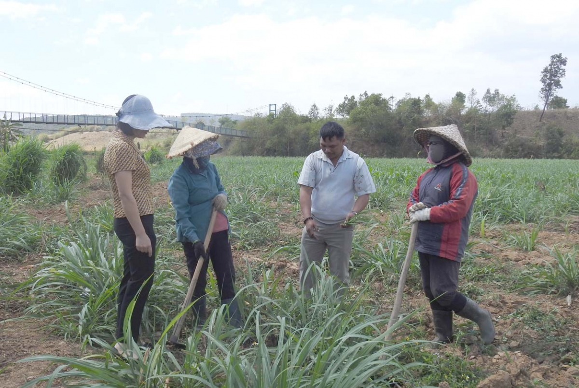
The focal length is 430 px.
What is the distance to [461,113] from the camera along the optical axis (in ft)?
161

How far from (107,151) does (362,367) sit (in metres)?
1.81

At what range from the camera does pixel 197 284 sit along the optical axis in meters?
3.17

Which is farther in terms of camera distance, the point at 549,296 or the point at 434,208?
the point at 549,296

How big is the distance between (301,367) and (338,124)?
5.78 feet

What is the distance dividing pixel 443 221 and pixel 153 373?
1835 mm

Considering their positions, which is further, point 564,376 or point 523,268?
point 523,268

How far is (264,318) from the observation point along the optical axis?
9.81ft

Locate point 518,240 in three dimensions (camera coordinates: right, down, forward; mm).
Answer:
(2672, 543, 5039)

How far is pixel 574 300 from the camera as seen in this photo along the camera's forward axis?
3.56 metres

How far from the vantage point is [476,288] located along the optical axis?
12.8 ft

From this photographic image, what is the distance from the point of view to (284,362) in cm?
190

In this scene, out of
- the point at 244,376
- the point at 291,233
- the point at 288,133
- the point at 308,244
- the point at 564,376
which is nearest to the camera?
the point at 244,376

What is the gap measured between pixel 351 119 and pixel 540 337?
43897 mm

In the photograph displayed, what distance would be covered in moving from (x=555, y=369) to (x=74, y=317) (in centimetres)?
323

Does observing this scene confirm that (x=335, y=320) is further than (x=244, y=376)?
Yes

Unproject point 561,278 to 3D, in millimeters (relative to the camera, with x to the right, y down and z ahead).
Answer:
(2356, 733, 3734)

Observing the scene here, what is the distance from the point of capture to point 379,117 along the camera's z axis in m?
44.0

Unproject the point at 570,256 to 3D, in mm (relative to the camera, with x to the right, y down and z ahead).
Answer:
(2482, 548, 3818)

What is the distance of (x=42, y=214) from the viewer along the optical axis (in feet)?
22.1

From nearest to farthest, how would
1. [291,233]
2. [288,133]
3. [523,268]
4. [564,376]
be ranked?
[564,376]
[523,268]
[291,233]
[288,133]

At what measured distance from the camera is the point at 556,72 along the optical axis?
56.6 metres

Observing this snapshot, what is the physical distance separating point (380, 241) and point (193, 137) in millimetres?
2897
